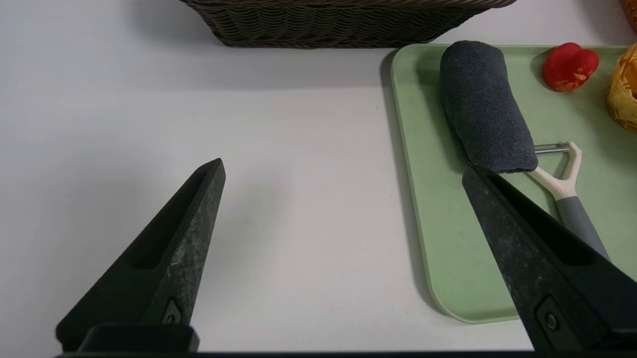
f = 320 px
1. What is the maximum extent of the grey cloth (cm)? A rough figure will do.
approximately 13 cm
